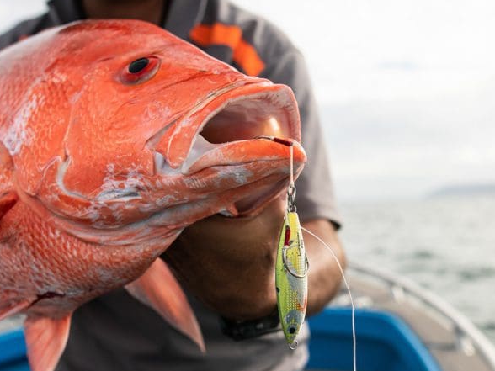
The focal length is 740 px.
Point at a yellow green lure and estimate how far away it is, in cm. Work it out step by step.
Pixel: (292, 272)
Opposite edges: (290, 147), (292, 347)
Size in the image = √((292 - 290)² + (347 - 147)²) = 200 px
Real size ≈ 14.7 cm
Distance from the camera = focal length × real size / size in the image = 740 × 14.7 / 200 = 54.4 cm
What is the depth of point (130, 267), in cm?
63.4
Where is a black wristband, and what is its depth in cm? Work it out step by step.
Pixel: (250, 326)
Opposite edges: (221, 331), (279, 323)
Size in the image = √((279 - 221)² + (331 - 323)²) = 59 px
Real size ≈ 6.2 cm
Distance from the camera = focal length × real size / size in the image = 740 × 6.2 / 59 = 77.8 cm
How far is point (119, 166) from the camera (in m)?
0.581
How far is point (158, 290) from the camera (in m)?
0.763
